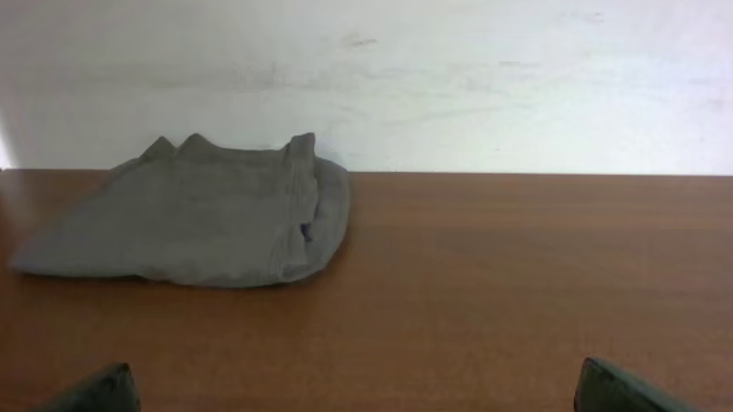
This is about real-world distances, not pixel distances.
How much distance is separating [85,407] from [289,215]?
38.3cm

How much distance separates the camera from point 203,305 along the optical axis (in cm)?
37.7

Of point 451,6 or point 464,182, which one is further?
point 464,182

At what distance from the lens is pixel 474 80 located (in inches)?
22.65

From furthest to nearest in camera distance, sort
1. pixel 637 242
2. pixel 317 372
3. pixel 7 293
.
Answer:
pixel 637 242
pixel 7 293
pixel 317 372

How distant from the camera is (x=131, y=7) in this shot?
21.56 inches

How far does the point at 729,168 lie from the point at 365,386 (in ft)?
2.02

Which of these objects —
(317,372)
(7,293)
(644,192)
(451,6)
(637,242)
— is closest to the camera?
(317,372)

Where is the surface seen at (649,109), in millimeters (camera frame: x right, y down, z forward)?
(364, -123, 587)

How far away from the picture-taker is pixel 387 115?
1.965 ft

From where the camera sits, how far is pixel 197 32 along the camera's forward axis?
55.9cm

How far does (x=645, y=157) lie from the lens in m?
0.62

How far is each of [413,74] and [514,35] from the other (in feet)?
0.41

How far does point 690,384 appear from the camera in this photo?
1.004ft

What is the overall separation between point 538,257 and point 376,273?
16.2cm

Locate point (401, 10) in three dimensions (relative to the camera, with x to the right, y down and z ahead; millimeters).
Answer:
(41, -229, 541)

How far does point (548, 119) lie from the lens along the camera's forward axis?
23.45 inches

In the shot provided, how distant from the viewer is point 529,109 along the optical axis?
0.59 metres

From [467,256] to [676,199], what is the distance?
1.018ft

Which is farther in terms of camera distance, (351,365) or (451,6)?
(451,6)

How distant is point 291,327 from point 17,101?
536 mm

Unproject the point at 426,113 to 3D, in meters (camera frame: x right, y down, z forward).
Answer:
(0.078, -0.119, 0.597)

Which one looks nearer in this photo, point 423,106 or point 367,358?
point 367,358
